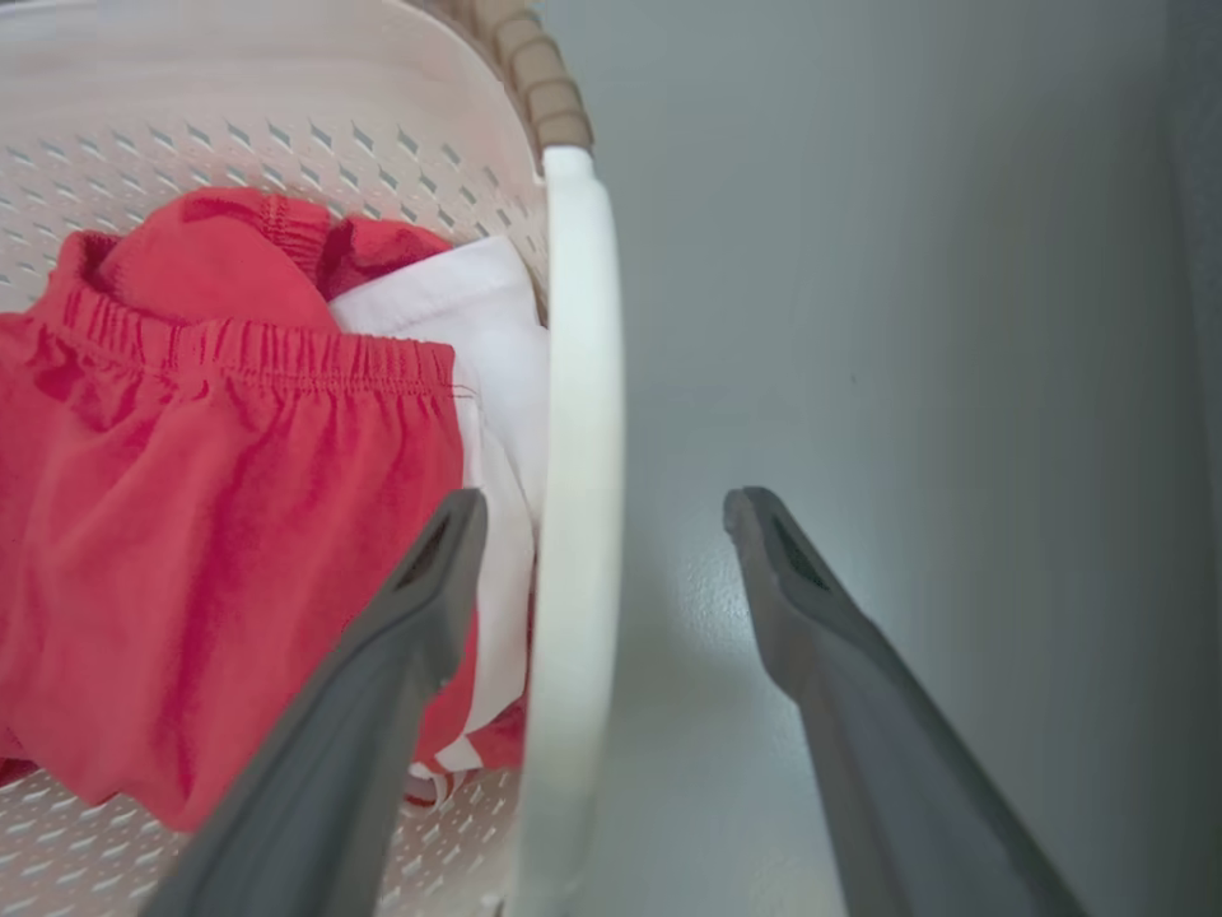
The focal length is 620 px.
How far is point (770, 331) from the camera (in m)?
0.231
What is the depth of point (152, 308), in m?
0.176
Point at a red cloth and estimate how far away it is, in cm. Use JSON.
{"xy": [186, 456], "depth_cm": 15.8}
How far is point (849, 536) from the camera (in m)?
0.212
